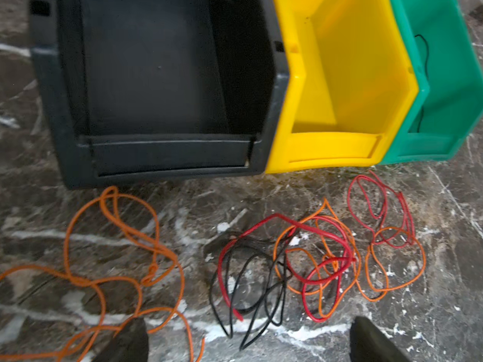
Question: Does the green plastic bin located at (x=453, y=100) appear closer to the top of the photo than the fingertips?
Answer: yes

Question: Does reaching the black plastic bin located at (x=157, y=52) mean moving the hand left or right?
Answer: left

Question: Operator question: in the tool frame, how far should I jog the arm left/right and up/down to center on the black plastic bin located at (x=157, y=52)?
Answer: left 6.8 cm, up 8.5 cm

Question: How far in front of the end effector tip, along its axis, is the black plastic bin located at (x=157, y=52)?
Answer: 16.2 cm

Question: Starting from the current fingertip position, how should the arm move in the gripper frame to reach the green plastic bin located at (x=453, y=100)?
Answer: right 22.2 cm, up 4.1 cm, forward 22.1 cm

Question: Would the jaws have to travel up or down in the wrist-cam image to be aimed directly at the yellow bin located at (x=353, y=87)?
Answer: up

